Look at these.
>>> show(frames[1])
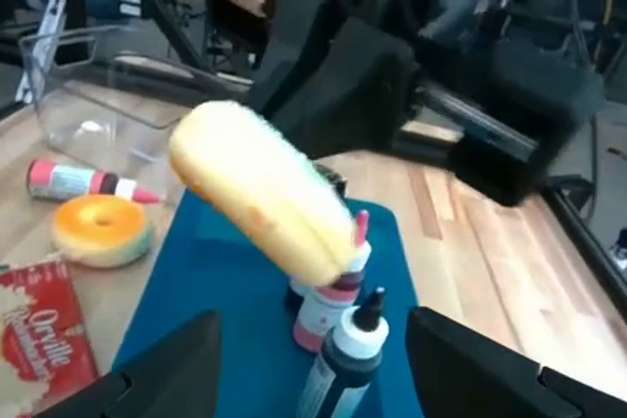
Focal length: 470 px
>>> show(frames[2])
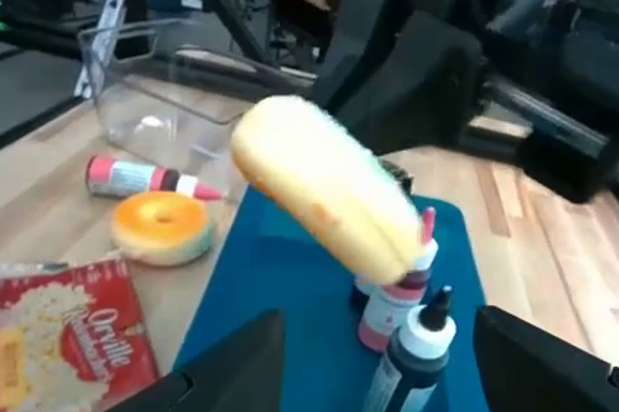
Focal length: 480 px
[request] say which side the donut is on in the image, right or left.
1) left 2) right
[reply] 1) left
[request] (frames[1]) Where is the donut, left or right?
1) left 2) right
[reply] 1) left
